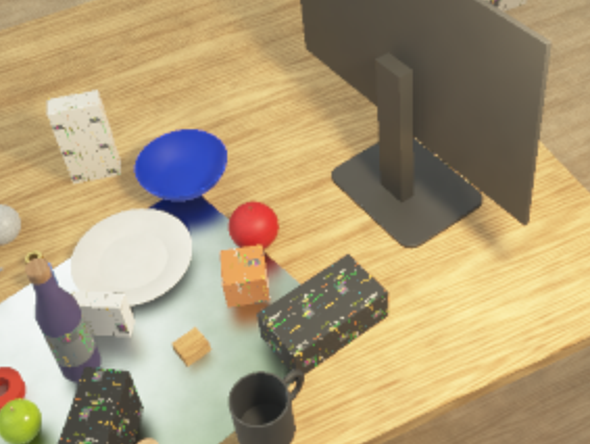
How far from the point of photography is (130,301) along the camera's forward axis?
1.427m

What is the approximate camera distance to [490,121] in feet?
4.001

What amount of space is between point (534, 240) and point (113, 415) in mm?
688

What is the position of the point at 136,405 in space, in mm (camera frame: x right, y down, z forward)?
(-217, 249, 1291)

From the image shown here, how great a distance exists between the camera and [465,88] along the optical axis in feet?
4.029

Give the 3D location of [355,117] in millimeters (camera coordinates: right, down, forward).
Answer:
(110, -190, 1669)

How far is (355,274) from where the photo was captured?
1.364 meters

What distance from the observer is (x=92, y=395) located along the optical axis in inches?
48.47

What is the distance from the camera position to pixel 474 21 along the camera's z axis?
44.65 inches

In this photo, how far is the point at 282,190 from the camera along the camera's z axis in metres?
1.568

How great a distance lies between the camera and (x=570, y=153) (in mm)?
2385

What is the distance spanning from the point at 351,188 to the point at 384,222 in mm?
92

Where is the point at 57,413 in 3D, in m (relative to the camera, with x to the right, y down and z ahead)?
(-0.335, 0.269, 1.330)

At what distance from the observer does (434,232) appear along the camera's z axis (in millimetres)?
1466
